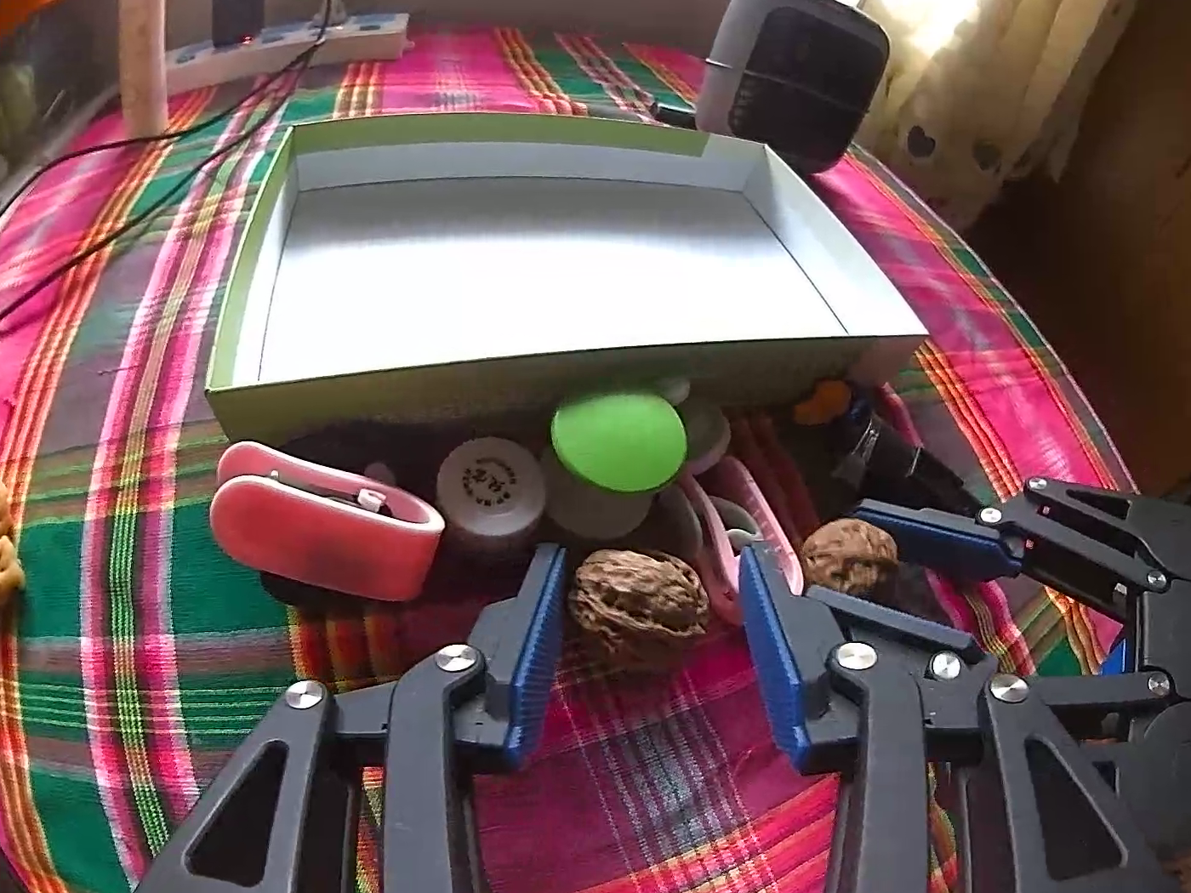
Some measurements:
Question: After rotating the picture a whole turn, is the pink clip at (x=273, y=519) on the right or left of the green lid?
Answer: left

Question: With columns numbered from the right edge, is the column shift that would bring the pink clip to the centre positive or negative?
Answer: negative

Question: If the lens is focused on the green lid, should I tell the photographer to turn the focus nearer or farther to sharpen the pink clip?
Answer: nearer

